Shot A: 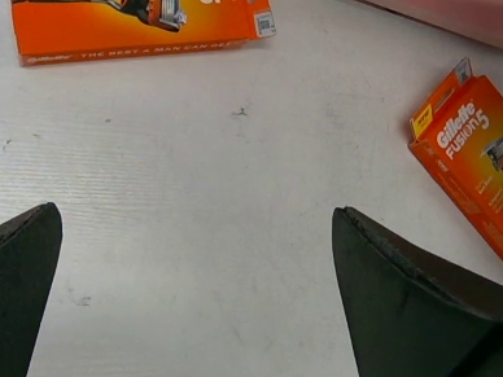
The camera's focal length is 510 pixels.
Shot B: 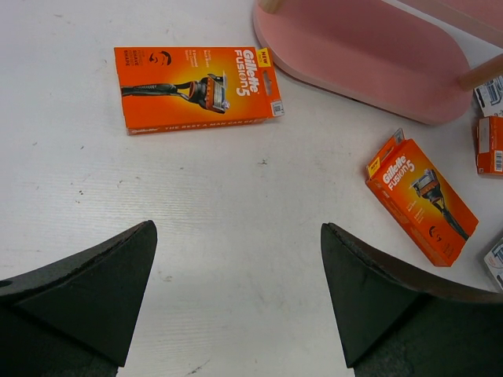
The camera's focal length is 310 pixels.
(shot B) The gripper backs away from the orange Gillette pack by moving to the left.
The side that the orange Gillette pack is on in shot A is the right.
